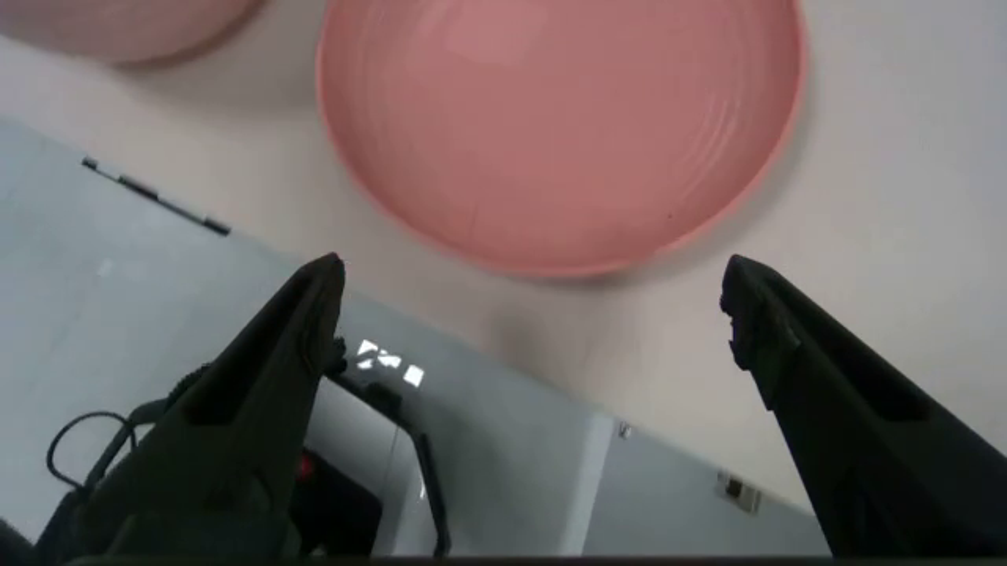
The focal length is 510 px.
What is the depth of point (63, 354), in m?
1.063
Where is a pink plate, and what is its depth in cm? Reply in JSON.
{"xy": [559, 117], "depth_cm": 19.4}
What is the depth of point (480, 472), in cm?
88.9
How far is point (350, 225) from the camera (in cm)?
19.9
